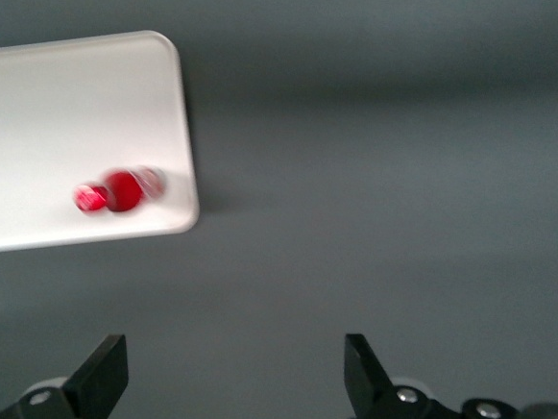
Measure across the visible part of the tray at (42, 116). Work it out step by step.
Actual size ≈ 27.0 cm
Edge pixels: (51, 42), (72, 242)
Size in the image = √((72 - 51)² + (242 - 42)²) = 201 px
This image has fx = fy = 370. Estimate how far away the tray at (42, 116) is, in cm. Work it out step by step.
Distance = focal length × actual size / size in the image = 370 × 27.0 / 201 = 49.7 cm
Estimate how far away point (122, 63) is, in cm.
48.9
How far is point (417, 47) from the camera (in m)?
0.491
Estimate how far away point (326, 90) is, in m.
0.498
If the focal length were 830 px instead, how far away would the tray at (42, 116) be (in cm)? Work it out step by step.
Distance = focal length × actual size / size in the image = 830 × 27.0 / 201 = 111.5 cm
